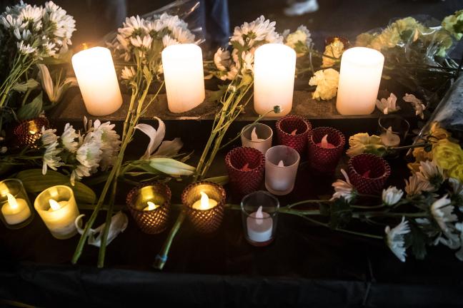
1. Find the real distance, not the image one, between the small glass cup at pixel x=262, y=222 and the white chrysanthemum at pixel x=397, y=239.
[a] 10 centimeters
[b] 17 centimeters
b
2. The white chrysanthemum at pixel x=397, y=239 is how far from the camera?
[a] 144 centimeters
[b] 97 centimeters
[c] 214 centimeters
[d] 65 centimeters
d
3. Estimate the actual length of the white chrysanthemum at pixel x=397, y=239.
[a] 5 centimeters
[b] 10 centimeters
a
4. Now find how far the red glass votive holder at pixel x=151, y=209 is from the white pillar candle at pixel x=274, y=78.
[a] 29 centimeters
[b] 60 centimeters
a
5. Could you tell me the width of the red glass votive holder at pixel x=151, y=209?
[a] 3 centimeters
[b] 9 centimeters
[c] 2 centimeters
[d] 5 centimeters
d
